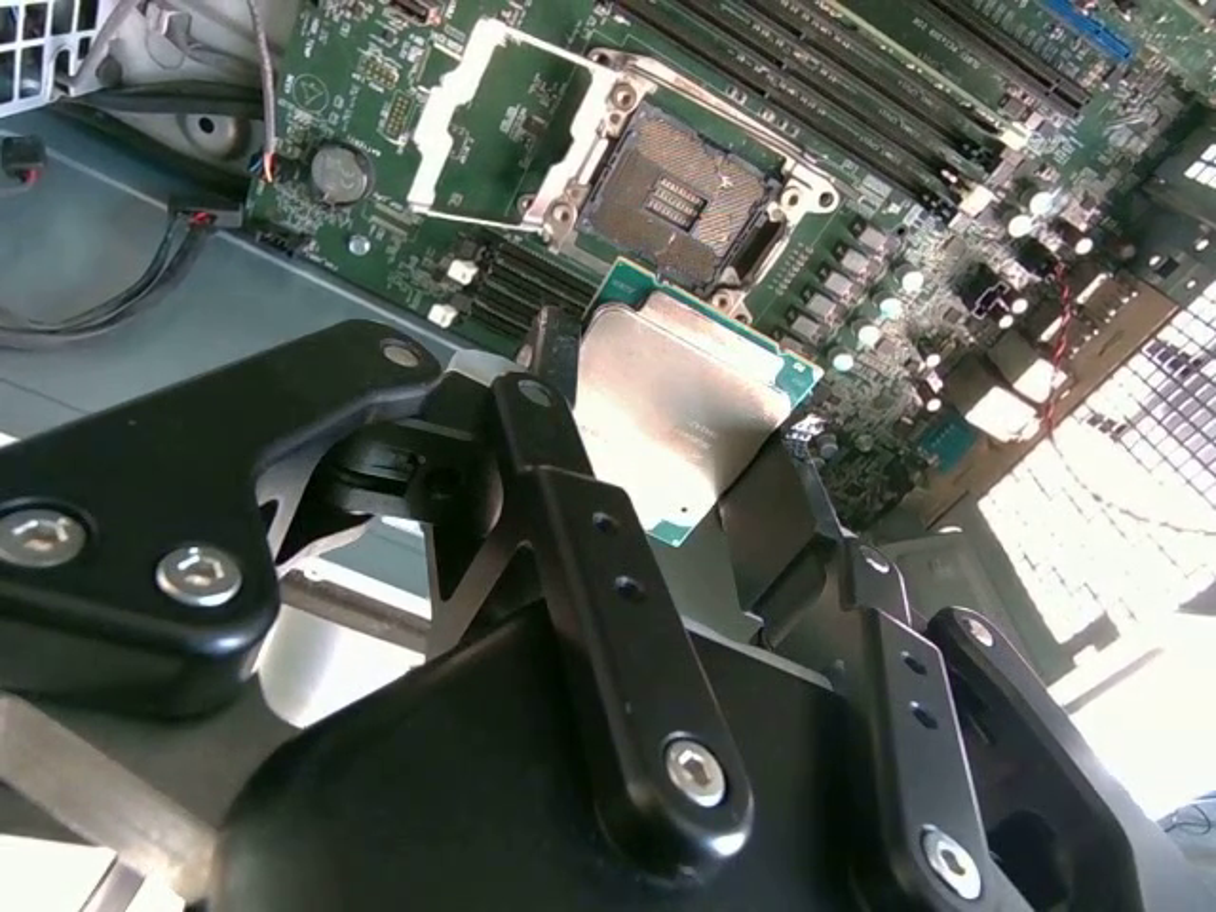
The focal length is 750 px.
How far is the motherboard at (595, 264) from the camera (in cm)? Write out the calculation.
Physical span: about 30.7 cm
Opposite edges: (314, 264), (1116, 264)
Apparent span = 1116 - 314 = 802 px
Distance = focal length * physical span / apparent span = 750 * 30.7 / 802 = 28.7 cm
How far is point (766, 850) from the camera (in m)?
0.066
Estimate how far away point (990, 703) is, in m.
0.104
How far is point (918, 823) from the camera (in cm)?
6.9
